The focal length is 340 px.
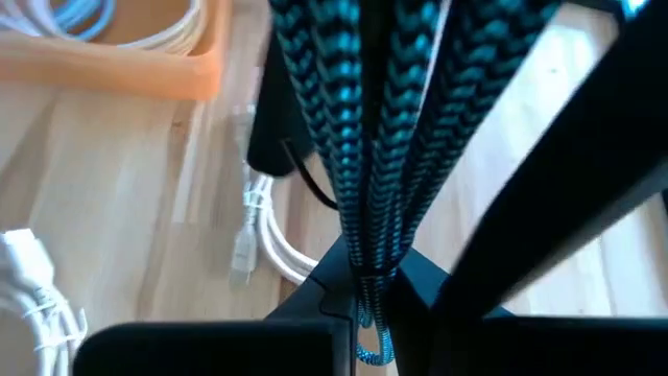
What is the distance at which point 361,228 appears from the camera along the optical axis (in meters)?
0.072

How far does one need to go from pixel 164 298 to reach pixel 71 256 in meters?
0.072

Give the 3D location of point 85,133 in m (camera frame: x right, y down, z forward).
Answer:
(-0.204, -0.044, 0.267)

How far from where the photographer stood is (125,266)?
0.244m

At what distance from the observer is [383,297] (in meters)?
0.088

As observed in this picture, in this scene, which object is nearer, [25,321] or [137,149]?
[25,321]

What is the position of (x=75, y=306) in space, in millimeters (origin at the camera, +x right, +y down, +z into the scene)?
(-183, 81, 230)

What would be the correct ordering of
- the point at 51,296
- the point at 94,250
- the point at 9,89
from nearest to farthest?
the point at 51,296, the point at 94,250, the point at 9,89

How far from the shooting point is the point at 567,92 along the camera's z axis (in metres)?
0.390

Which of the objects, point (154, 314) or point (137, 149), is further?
point (137, 149)

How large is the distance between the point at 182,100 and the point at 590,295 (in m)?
0.411

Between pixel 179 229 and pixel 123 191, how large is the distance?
52mm

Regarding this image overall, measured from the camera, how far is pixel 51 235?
240 millimetres

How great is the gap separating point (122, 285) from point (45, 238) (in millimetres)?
65

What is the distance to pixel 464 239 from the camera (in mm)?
306

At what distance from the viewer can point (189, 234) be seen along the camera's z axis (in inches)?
10.22

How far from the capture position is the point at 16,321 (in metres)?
0.221

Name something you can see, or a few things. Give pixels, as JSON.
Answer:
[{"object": "bundled teal-and-black braided USB cable", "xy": [402, 137]}]
